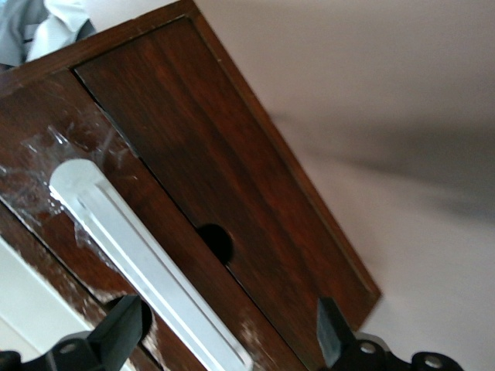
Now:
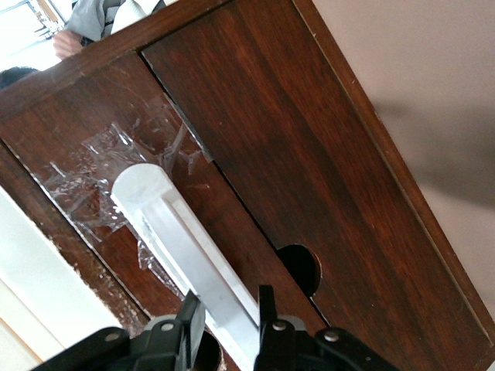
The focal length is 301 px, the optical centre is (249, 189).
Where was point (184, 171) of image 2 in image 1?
[114, 165]
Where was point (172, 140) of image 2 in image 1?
[102, 140]
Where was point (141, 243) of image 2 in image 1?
[78, 224]
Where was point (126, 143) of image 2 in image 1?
[62, 142]
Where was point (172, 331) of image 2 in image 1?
on the gripper
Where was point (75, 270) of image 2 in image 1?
[17, 251]
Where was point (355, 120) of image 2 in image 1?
[255, 125]
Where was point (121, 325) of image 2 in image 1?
[61, 296]
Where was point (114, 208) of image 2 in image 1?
[52, 196]
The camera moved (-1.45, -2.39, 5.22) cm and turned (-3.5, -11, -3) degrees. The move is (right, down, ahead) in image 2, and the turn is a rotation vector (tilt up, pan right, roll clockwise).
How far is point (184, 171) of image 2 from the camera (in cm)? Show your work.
Match in image 1: (114, 165)
Lens distortion: small
With the camera's turn undone = (114, 165) rotated by (3.5, 11, 3) degrees = (180, 143)
Shift in y = 143 − 171 = -28 px
Pixels from centre = 143 − 189 = -46 px
Depth = (focal length × move down − pixels from centre × move ahead) ÷ shift = (301 × (-2.39) − (-46) × 5.22) ÷ (-28) = (-719.39 − (-240.12)) ÷ (-28) = -479.27 ÷ (-28) = 17.1 cm
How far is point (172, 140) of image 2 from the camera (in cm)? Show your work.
Match in image 1: (102, 140)
Lens distortion: small
With the camera's turn undone = (102, 140) rotated by (3.5, 11, 3) degrees = (170, 119)
Shift in y = 119 − 140 = -21 px
Pixels from centre = 119 − 189 = -70 px
Depth = (focal length × move down − pixels from centre × move ahead) ÷ shift = (301 × (-2.39) − (-70) × 5.22) ÷ (-21) = (-719.39 − (-365.4)) ÷ (-21) = -353.99 ÷ (-21) = 16.9 cm
